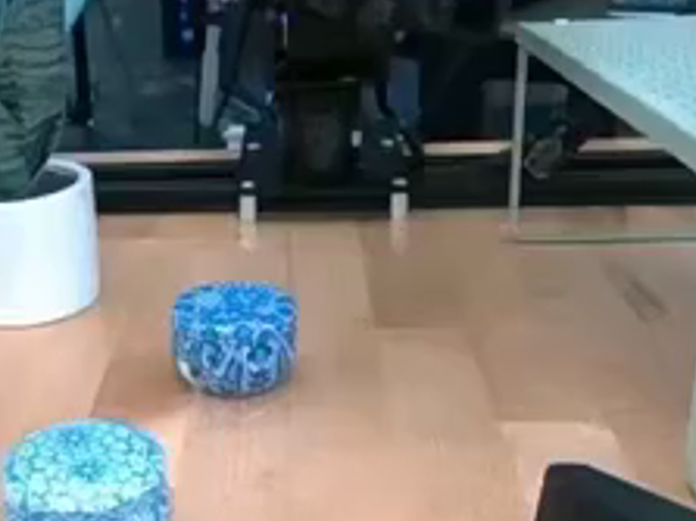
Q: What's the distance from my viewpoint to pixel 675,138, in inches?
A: Approximately 16.2 inches.
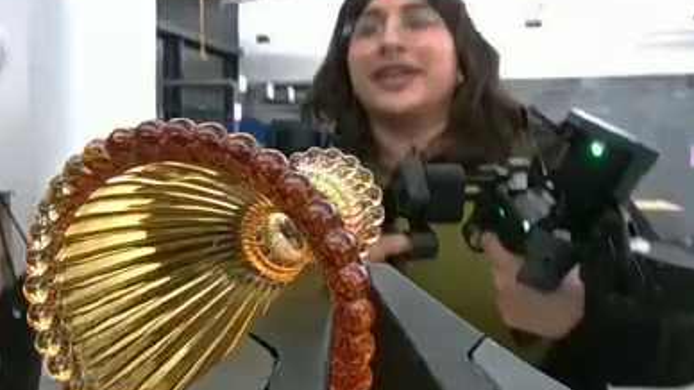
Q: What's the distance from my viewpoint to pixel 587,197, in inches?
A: Approximately 20.4 inches.
